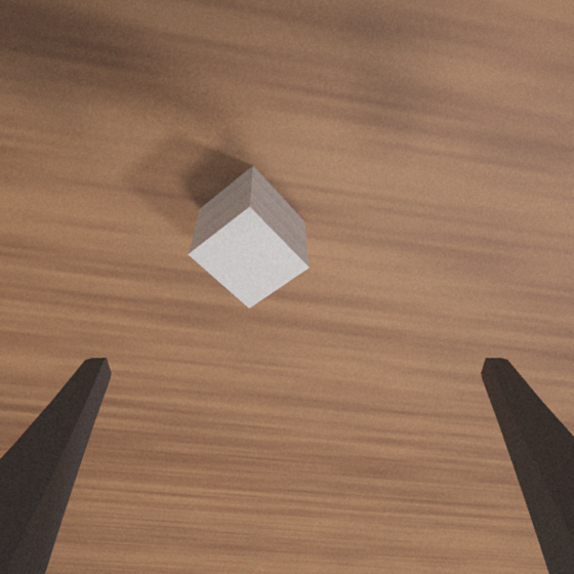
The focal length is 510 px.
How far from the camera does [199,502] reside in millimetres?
260

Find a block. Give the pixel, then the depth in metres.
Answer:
[250,239], 0.136 metres

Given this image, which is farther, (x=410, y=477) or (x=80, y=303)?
(x=410, y=477)

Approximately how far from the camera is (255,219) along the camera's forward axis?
133 mm

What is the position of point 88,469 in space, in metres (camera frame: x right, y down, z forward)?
(-0.094, 0.087, 0.241)

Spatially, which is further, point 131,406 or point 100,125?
point 131,406

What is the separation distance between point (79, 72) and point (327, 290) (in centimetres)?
10.1

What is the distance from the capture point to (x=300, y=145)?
148 millimetres

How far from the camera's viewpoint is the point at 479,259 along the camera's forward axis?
17.3 cm

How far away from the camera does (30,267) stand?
172 mm

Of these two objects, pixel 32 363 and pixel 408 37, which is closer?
pixel 408 37

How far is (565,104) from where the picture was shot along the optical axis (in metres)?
0.142

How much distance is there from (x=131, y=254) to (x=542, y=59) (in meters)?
0.134

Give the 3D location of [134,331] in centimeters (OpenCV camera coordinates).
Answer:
(-5.7, 1.7, 19.0)

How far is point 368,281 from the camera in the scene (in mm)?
178

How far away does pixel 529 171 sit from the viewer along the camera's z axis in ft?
0.507

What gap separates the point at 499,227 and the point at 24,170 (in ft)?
0.488

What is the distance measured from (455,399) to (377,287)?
0.072 meters
